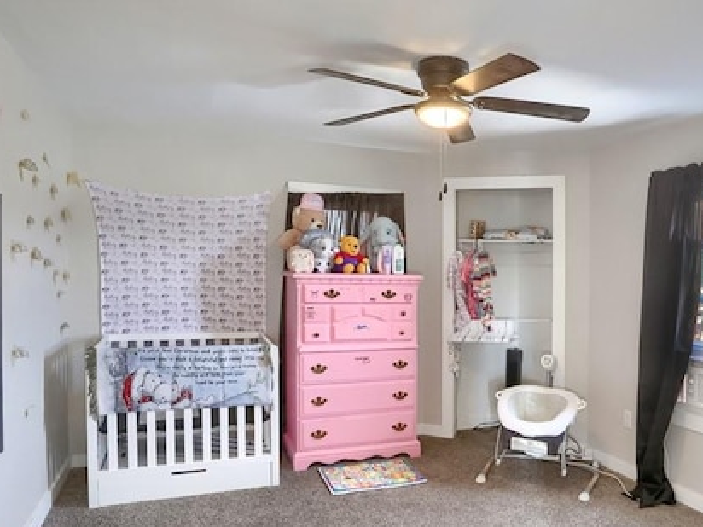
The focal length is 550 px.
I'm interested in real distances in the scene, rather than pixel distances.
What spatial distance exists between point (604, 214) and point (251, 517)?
285 cm

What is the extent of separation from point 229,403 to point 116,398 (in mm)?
580

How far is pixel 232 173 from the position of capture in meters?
3.96

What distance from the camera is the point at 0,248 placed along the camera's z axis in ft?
7.64

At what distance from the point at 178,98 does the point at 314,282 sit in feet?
4.29

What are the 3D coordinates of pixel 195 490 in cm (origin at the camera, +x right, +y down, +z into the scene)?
(-87, 129, 322)

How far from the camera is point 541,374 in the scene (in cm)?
425

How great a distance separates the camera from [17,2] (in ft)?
6.71

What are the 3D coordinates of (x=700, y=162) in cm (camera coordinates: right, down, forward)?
(193, -56, 287)

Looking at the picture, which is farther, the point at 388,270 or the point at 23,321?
the point at 388,270

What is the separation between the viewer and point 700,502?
2810mm

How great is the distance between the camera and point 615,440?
3.47 metres

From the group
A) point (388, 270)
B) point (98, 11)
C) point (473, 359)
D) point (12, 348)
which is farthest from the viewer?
point (473, 359)

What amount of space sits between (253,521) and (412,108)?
7.13 ft

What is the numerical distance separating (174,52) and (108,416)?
1.95 metres

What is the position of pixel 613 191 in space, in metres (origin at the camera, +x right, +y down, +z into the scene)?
(1.74, -0.47, 3.49)

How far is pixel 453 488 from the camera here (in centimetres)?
319

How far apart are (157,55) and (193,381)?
171 centimetres

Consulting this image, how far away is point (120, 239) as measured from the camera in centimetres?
376

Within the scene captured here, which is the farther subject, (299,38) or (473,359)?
(473,359)

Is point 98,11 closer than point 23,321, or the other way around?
point 98,11

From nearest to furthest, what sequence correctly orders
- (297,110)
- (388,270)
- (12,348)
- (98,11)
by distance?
(98,11), (12,348), (297,110), (388,270)

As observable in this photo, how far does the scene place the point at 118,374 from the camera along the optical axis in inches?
123
